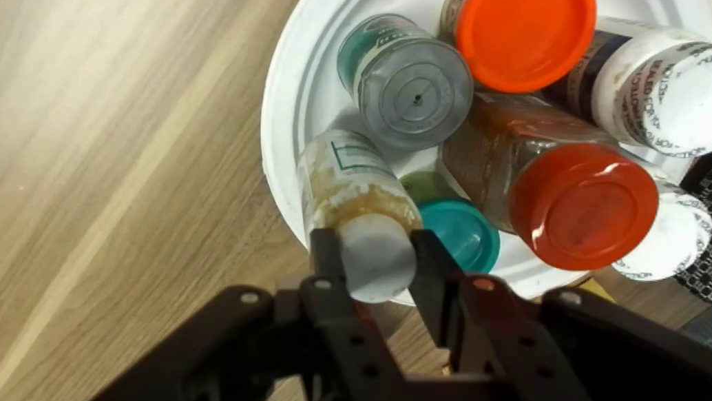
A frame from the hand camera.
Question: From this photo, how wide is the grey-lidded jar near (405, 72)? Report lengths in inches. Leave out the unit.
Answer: 1.6

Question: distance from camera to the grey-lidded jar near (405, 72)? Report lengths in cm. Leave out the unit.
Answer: 19.0

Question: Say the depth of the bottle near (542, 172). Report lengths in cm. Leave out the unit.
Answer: 17.1

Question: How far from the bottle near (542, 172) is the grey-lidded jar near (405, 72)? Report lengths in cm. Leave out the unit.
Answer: 6.0

